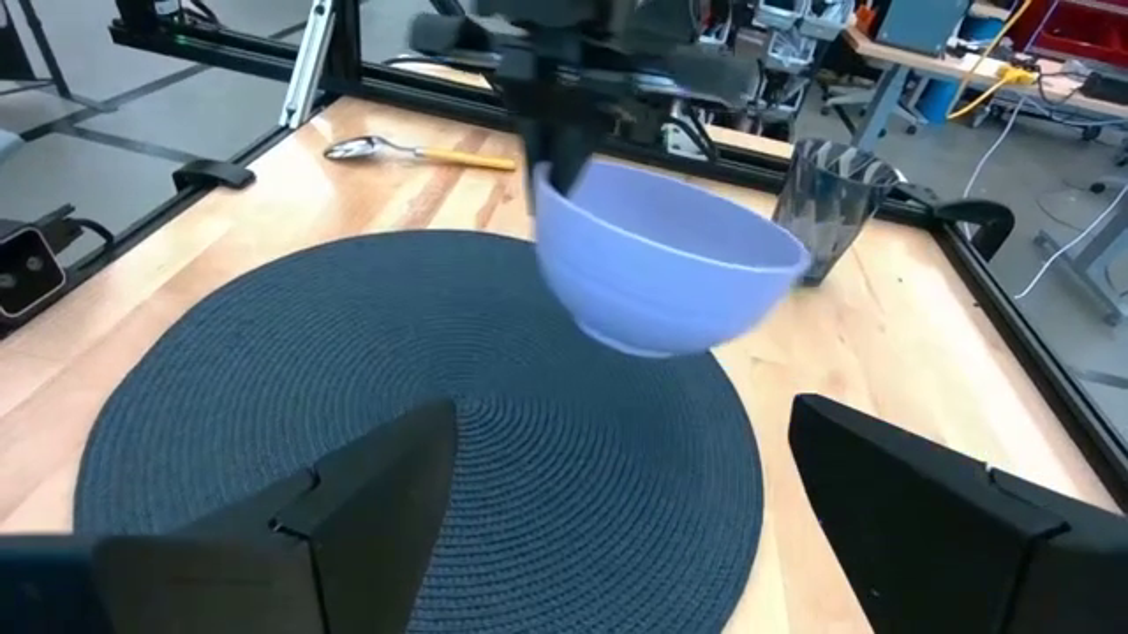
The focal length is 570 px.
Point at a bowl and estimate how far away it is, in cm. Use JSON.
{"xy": [667, 266], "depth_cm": 26.5}
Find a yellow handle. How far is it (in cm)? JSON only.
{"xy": [441, 155], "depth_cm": 59.3}
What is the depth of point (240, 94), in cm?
249.5
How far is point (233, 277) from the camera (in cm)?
40.6
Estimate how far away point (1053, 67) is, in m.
1.998
